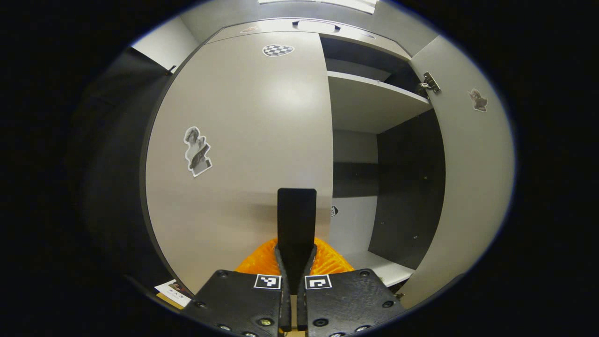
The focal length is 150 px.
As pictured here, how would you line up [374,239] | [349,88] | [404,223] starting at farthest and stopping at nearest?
[374,239] > [404,223] > [349,88]

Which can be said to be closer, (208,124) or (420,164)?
(208,124)

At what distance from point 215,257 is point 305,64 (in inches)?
11.03

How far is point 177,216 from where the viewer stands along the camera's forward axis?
0.405ft

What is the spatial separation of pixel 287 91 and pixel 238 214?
0.15 metres

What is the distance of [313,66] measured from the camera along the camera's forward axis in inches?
5.45

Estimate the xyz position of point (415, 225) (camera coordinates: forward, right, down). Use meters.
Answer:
(0.231, 0.257, 0.135)

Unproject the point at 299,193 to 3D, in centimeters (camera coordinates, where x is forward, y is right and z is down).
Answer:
(10.0, 0.1, 1.7)

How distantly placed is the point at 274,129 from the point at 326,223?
11.2cm

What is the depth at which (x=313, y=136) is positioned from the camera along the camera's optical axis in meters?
0.14

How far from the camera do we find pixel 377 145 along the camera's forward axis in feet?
1.31

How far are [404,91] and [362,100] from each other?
7.9 centimetres

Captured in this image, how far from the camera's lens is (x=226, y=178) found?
0.13 m

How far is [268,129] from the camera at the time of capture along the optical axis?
13.3cm

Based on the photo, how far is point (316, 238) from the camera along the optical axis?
12.4 centimetres

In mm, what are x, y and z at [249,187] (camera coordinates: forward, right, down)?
(130, -44, 16)

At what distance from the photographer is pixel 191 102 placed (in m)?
0.13

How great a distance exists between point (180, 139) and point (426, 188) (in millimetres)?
410

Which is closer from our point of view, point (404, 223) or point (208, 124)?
point (208, 124)

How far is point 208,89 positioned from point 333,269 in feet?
0.77

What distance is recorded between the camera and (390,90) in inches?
6.31

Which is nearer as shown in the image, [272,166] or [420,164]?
[272,166]

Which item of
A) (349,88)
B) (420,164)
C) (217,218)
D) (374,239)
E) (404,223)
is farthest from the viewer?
(374,239)
